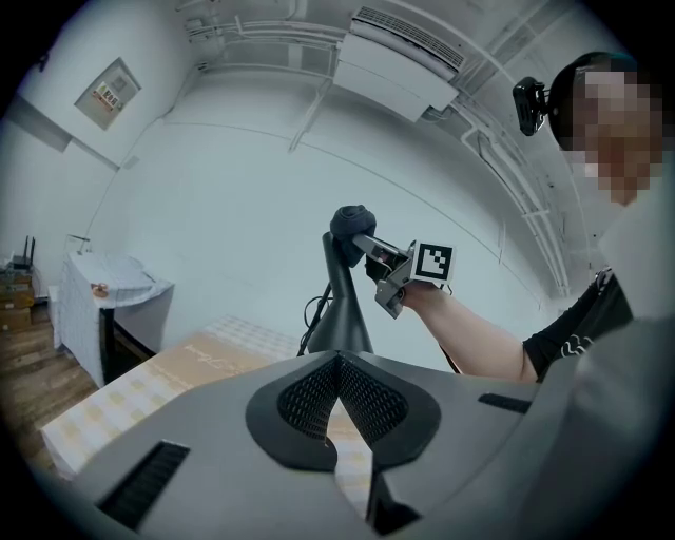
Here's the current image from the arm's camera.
The range from the camera to pixel x=294, y=247 is 105.8 cm.
Along the camera's viewing axis, pixel x=322, y=289 is 107.6 cm out.
Between pixel x=200, y=291 and pixel x=438, y=141, the one that lies farther from the camera is pixel x=438, y=141.
The range from the camera to pixel x=367, y=174 is 119.6 cm.
